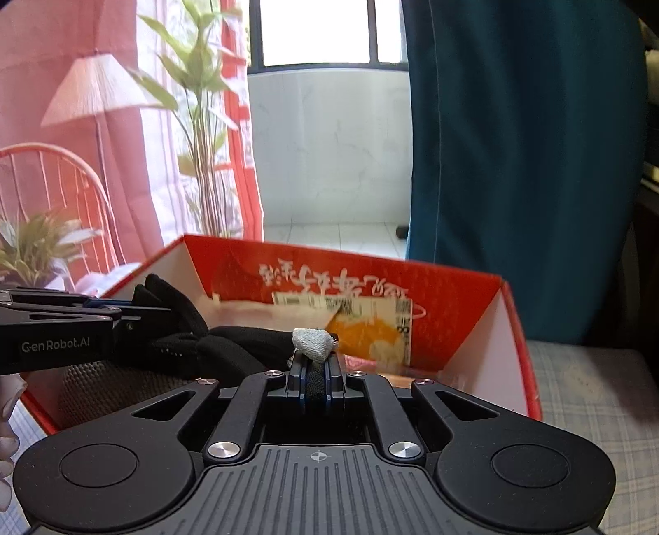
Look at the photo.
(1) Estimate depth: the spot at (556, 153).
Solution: 8.4 inches or so.
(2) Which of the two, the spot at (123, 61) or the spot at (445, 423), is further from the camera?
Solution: The spot at (123, 61) is more distant.
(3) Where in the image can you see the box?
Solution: (453, 296)
